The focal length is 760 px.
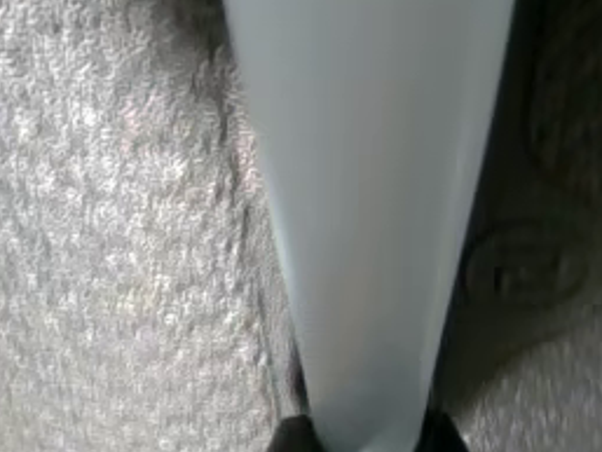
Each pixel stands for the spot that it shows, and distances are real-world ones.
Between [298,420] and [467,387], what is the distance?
0.021 meters

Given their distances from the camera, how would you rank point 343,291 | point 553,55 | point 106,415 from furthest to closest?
point 106,415
point 343,291
point 553,55

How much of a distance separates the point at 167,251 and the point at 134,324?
13 millimetres

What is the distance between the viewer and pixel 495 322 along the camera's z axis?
83mm

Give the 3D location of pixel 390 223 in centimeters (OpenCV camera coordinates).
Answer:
(0.9, 0.0, 7.3)

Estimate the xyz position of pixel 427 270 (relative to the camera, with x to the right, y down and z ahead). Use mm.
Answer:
(13, 5, 77)

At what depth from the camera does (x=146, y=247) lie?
8.0cm

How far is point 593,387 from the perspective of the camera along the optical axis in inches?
3.50

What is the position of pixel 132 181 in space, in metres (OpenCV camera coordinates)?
(-0.016, -0.004, 0.074)

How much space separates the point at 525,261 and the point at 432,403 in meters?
0.025

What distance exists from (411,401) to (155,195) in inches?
1.49

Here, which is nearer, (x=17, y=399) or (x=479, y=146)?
(x=479, y=146)

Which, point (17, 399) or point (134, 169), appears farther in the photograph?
point (17, 399)

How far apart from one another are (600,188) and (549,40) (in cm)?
1.7

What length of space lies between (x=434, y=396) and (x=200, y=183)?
0.040m

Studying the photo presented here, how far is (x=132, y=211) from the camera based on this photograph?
7.7cm

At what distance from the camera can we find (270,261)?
3.14 inches

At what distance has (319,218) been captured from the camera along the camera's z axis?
0.075 m

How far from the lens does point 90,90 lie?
0.220ft

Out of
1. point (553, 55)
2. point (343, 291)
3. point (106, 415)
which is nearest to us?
point (553, 55)

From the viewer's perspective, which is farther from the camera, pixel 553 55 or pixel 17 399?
pixel 17 399

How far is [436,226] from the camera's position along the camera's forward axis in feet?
0.240

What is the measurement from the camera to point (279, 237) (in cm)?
7.7
